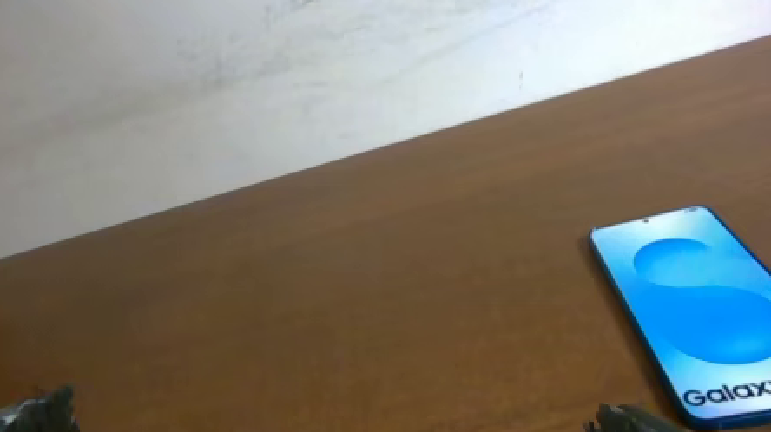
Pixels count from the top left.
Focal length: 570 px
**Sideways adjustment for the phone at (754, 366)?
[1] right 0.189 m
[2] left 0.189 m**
1

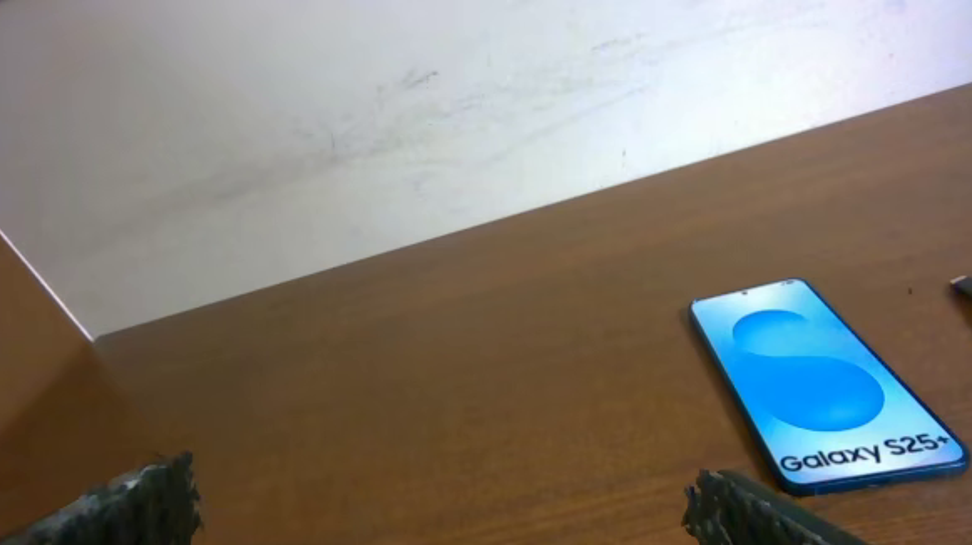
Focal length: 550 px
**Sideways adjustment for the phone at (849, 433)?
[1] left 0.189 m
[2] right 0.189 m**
2

